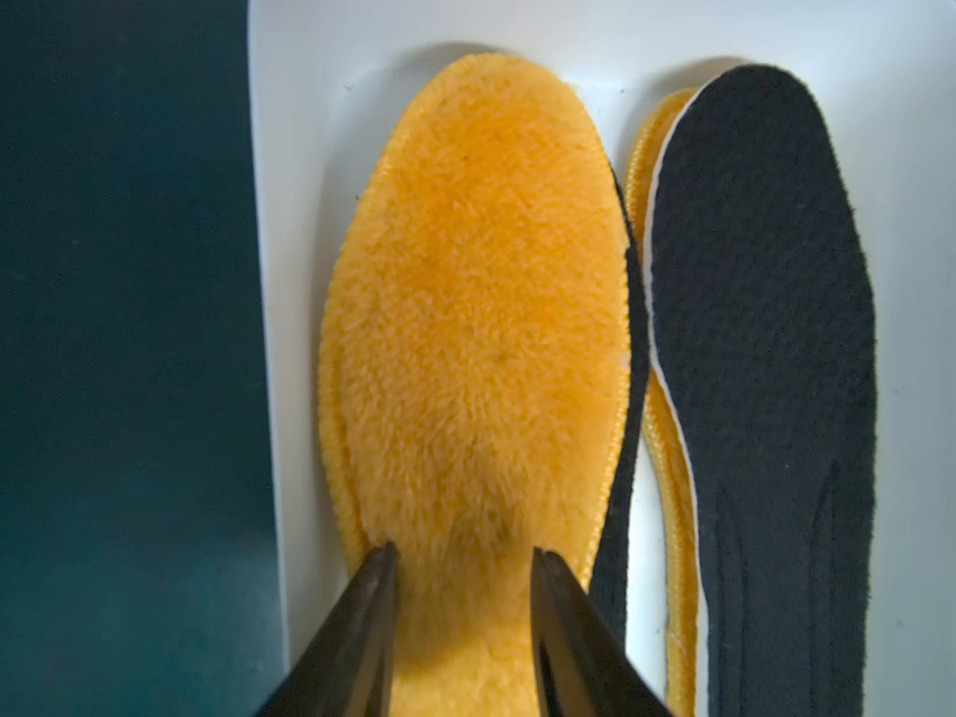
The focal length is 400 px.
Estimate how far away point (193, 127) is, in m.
0.11
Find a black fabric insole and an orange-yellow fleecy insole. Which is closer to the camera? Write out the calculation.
Black fabric insole: pixel (758, 275), depth ≈ 12.0 cm
Orange-yellow fleecy insole: pixel (475, 347), depth ≈ 9.6 cm
Comparison: 9.6 < 12.0
Answer: orange-yellow fleecy insole
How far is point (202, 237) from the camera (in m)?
0.11
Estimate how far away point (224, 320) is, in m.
0.11
